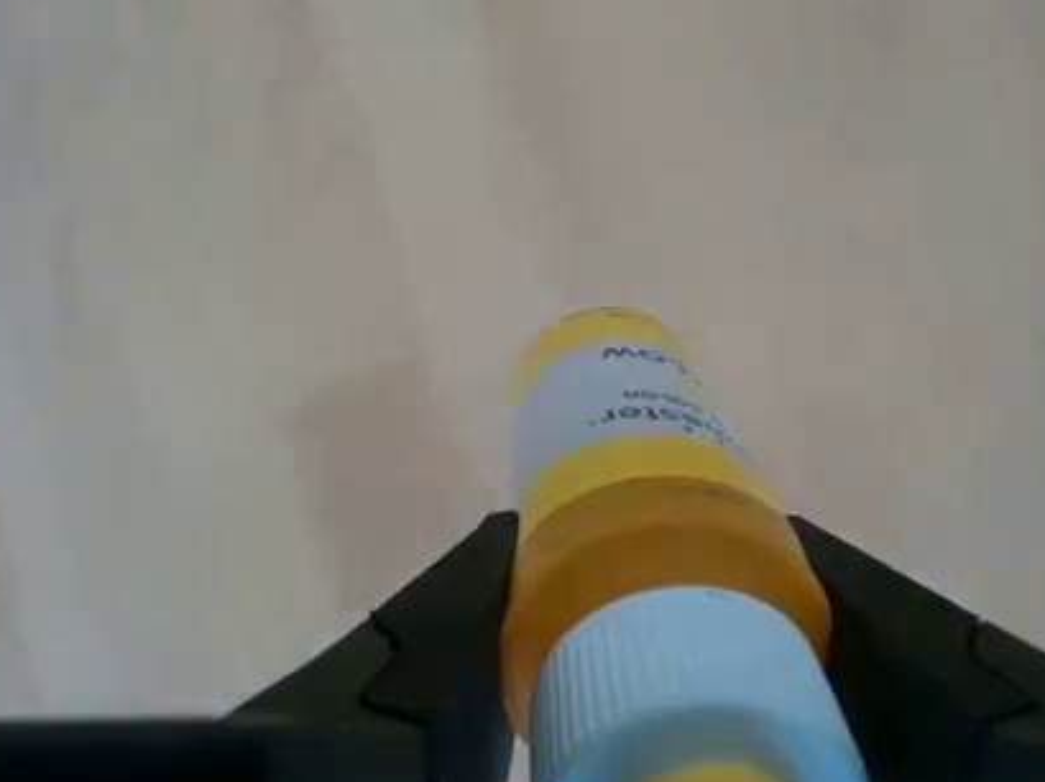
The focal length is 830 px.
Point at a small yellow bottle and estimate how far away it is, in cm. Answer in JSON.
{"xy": [673, 711], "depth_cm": 6.5}
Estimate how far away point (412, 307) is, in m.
0.24
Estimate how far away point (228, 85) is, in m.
0.25
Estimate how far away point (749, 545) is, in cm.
7.9
